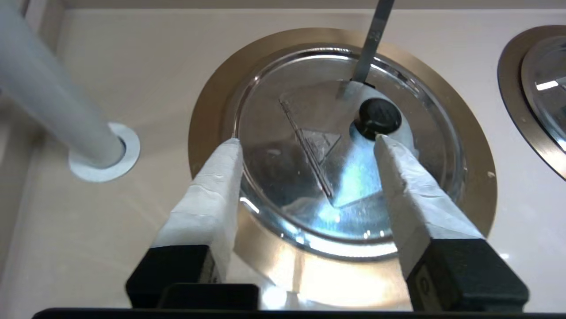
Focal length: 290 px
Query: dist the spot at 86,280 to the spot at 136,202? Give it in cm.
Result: Roughly 6.6 centimetres
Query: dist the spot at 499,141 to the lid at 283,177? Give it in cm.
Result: Roughly 24.9 centimetres
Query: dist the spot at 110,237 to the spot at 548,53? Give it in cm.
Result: Roughly 56.1 centimetres
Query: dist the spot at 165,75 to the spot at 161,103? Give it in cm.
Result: Roughly 3.8 centimetres
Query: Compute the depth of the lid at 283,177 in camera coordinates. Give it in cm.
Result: Roughly 26.9 centimetres
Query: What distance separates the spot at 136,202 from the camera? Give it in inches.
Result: Roughly 9.6 inches
